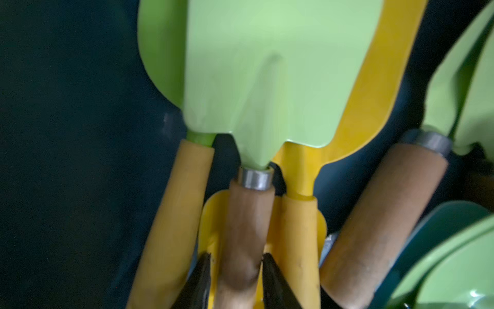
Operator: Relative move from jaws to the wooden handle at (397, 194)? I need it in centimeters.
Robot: Right 7.7 centimetres, up 3.2 centimetres and forward 0.4 centimetres.
